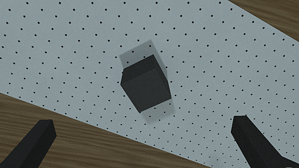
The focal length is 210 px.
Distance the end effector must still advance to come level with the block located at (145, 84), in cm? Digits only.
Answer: 9.1
